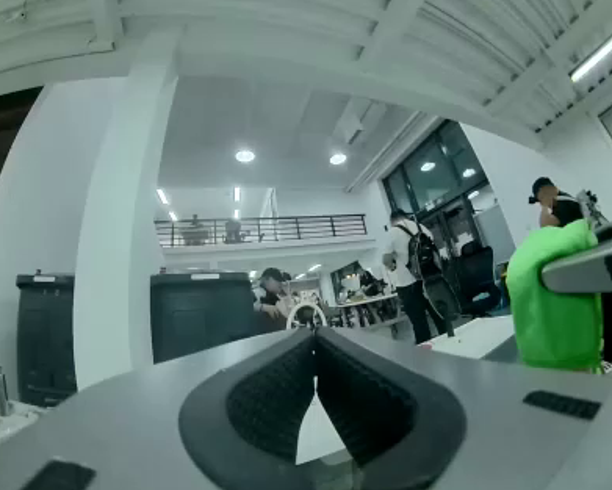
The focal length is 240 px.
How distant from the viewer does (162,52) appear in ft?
3.132

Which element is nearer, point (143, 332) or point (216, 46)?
point (143, 332)

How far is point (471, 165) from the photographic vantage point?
170.74 inches

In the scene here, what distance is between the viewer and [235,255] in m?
5.975

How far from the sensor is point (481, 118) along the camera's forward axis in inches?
82.98

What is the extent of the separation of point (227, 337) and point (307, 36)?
1998mm

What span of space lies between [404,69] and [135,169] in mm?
2207

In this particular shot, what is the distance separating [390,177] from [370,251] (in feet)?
7.881

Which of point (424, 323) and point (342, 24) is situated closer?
point (342, 24)

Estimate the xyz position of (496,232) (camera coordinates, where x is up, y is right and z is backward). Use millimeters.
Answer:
(164, 3990, -4110)

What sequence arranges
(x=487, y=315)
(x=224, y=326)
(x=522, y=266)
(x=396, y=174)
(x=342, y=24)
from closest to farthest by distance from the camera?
1. (x=522, y=266)
2. (x=224, y=326)
3. (x=342, y=24)
4. (x=487, y=315)
5. (x=396, y=174)

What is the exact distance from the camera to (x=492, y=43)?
4.299 feet

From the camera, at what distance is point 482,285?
7.559ft

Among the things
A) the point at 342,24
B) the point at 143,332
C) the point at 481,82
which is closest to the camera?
the point at 143,332

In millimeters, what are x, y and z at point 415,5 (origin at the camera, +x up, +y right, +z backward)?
(1587, 739, -1008)

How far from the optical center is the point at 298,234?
22.251ft

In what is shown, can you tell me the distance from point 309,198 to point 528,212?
566.8cm

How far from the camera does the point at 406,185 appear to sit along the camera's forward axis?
6199 millimetres

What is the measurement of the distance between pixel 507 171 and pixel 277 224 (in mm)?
5707

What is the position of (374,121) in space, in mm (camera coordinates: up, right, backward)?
(3032, 1705, -5167)

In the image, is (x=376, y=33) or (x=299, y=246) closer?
(x=376, y=33)

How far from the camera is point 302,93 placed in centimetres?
424.0

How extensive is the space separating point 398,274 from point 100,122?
3224 millimetres
